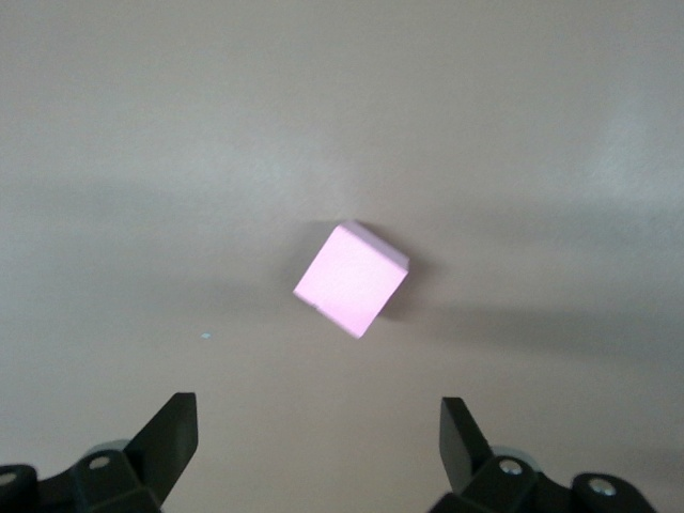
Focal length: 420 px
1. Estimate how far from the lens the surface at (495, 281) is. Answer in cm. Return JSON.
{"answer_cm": 34}
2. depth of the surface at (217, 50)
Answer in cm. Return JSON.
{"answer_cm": 35}
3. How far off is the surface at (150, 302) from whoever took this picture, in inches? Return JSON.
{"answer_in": 16}
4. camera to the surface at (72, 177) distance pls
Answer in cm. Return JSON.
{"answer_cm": 39}
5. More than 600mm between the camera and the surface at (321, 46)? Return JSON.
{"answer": false}
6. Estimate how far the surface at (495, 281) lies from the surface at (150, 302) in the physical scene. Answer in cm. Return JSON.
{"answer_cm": 32}
